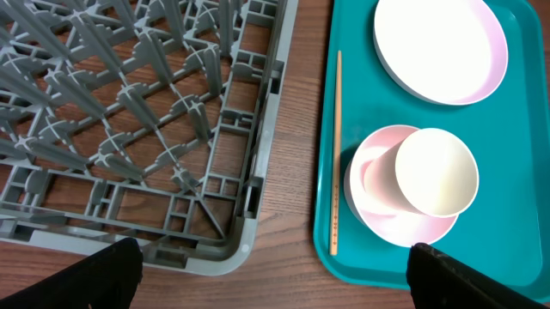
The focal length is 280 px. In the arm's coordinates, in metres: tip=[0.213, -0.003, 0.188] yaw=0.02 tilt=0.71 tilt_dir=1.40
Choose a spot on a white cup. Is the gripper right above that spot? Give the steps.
White cup: pixel (421, 180)
Spot straight below the gripper: (250, 237)
Offset right in the image ≈ 0.141 m
Offset up in the image ≈ 0.044 m
Image right, in the arm's axes = (cos(yaw), sin(yaw)) = (cos(0.02), sin(0.02)) = (1.000, 0.020)
Image up, in the arm's axes = (-sin(yaw), cos(yaw)) = (-0.020, 1.000)
Move = offset right · image right + offset up · image up = 0.141 · (1.000, 0.020) + 0.044 · (-0.020, 1.000) = (0.140, 0.047) m
New position = tip + move = (0.213, -0.003) + (0.140, 0.047) = (0.353, 0.044) m
Length of the move = √(0.140² + 0.047²) = 0.148 m
Lined up (within 0.02 m)? 0.148 ≥ 0.02, so no
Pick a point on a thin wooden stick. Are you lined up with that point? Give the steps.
Thin wooden stick: pixel (335, 207)
Spot straight below the gripper: (250, 237)
Offset right in the image ≈ 0.099 m
Offset up in the image ≈ 0.026 m
Image right, in the arm's axes = (cos(yaw), sin(yaw)) = (cos(0.02), sin(0.02)) = (1.000, 0.020)
Image up, in the arm's axes = (-sin(yaw), cos(yaw)) = (-0.020, 1.000)
Move = offset right · image right + offset up · image up = 0.099 · (1.000, 0.020) + 0.026 · (-0.020, 1.000) = (0.098, 0.028) m
New position = tip + move = (0.213, -0.003) + (0.098, 0.028) = (0.311, 0.025) m
Length of the move = √(0.098² + 0.028²) = 0.102 m
Lined up (within 0.02 m)? 0.102 ≥ 0.02, so no
